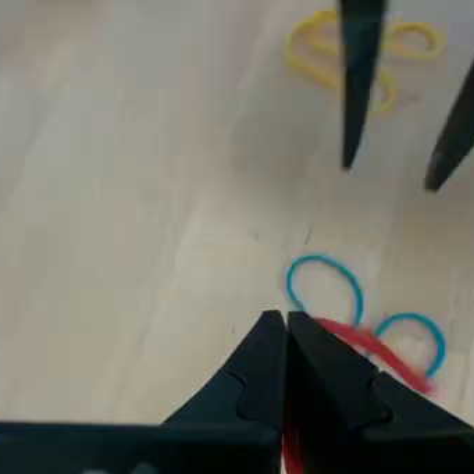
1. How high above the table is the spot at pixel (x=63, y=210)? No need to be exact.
Its height is 0 mm.
